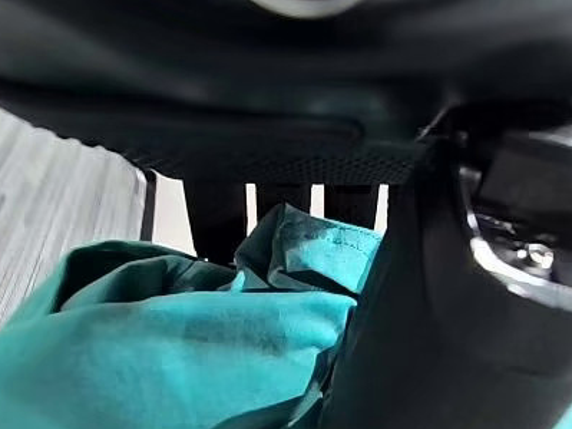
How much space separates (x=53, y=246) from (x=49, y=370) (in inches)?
43.09

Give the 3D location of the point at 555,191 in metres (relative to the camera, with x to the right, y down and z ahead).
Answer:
(0.037, -0.003, 0.059)

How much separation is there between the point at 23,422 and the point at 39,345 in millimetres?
17

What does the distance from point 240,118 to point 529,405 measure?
2.36 inches

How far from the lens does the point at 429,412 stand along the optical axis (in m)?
0.065

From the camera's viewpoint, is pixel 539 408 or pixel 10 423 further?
pixel 10 423

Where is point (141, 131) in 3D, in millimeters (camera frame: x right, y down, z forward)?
(-20, -11, 66)

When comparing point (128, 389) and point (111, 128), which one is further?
point (128, 389)

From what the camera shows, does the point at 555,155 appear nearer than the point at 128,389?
Yes

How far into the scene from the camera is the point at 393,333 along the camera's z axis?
2.67 inches

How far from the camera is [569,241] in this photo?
0.059m

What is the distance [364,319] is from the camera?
2.89 inches

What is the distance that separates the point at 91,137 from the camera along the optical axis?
6.9 cm

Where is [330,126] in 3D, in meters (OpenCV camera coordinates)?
(0.007, -0.013, 0.066)

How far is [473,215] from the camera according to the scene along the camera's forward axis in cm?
6.0

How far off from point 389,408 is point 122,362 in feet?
0.192

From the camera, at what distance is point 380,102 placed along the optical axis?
0.062 meters

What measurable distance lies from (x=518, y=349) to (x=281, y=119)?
4.6 cm

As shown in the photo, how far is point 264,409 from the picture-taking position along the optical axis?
88 mm

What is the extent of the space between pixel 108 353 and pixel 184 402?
0.020 meters

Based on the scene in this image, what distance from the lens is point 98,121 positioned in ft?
0.212
